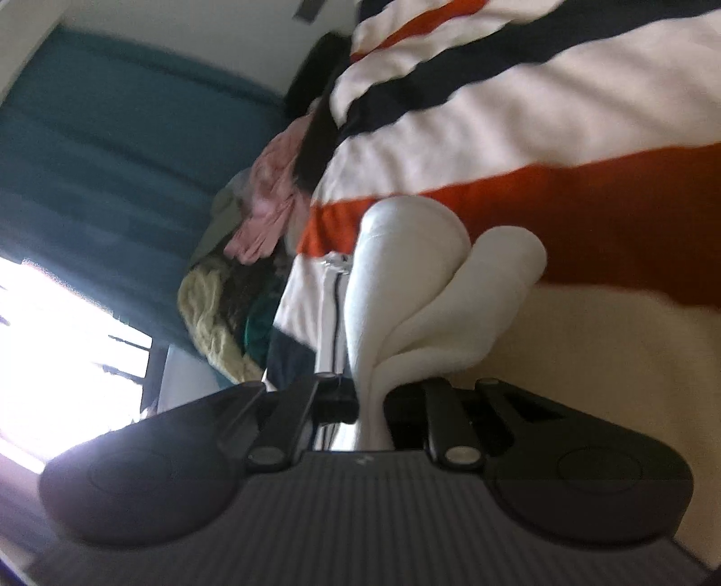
If I'm looking through this camera, how far away is point 134,303? Answer in feet. Use a full sentence.
Along the camera's viewing axis, point 134,303 is 4.2 feet out.
Tell me the distance from the viewpoint to point 166,223. Answer in feet. Use a full sentence.
The scene depth at point 166,223 is 4.5 feet.
Pick the farther one: point 340,114 or point 130,312. Use a full sentence.
Of the two, point 340,114 and point 130,312, the farther is point 130,312.
Please verify whether the lens is less than 8 feet from point 177,66.
Yes.
I'd like the distance from the camera to point 561,329. Answer in feet. Use a full sentence.
Looking through the camera, point 561,329 is about 0.5 feet away.
distance camera point 303,38
Answer in feet. Use a full sentence.
The z-distance from the camera to point 303,38 is 3.8 feet.
